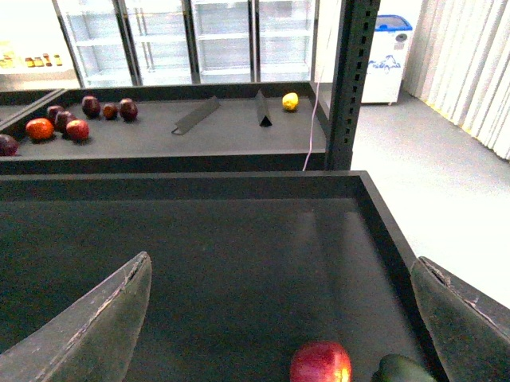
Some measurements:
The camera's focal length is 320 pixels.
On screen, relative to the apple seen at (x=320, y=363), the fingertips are higher.
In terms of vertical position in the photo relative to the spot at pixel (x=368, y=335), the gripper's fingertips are further up.
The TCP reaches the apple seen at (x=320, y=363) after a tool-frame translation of 7.6 centimeters right, 32.2 centimeters down and 16.7 centimeters forward.
